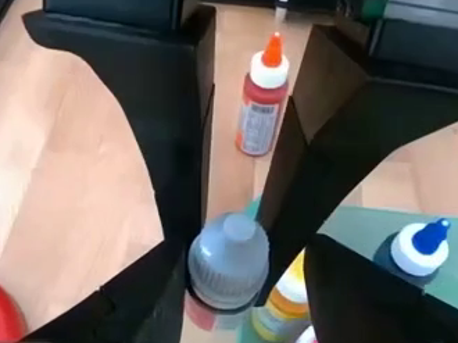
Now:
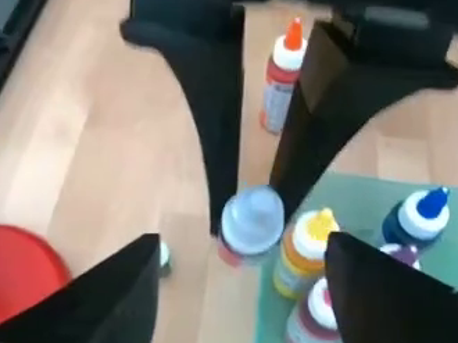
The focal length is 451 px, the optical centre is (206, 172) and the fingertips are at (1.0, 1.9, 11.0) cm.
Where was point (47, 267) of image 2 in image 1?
out of view
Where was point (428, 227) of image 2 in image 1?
[424, 262]
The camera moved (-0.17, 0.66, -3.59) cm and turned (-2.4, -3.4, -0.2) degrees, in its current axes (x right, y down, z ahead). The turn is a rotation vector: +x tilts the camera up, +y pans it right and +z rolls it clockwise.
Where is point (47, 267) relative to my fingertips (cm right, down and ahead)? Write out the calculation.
Match in image 1: out of view, so can't triangulate
Depth by eye ≈ 34.0 cm
Right of the camera = (x - centre x) · depth / focal length = (47 - 206) · 34.0 / 451 = -12.0 cm
Down from the camera = (y - centre y) · depth / focal length = (267 - 172) · 34.0 / 451 = 7.2 cm
From the fingertips = (right, down, depth) - fingertips = (-12.0, 7.2, 34.0) - (1.0, 1.9, 11.0) = (-13.0, 5.3, 23.0) cm
Between the fingers? no
